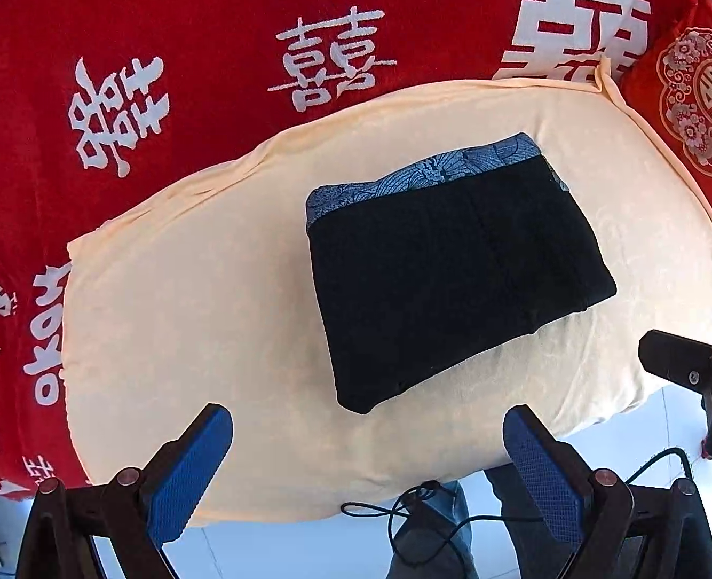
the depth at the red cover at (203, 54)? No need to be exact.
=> ~317 mm
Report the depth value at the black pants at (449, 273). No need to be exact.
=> ~284 mm
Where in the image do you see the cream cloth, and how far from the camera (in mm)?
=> (192, 321), 413 mm
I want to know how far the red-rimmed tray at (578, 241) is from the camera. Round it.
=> The camera can't see the red-rimmed tray from here.
